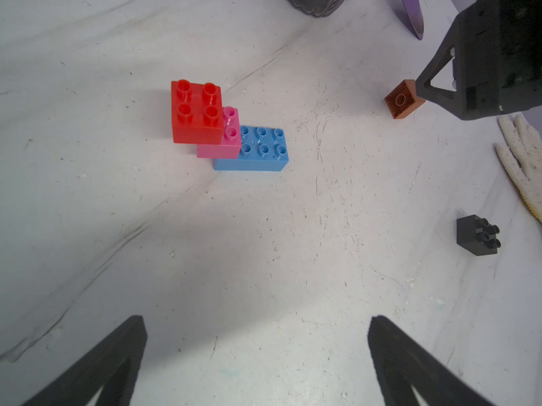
Is the pink brick located at the right of the gripper, in this picture?
Answer: Nope.
Given the gripper's current pointing direction, how far ahead of the fingertips is the pink brick, in inches? Number only.
Answer: 4.2
Which direction, up or down in its own view, must the hand go to point right at the pink brick?
Answer: up
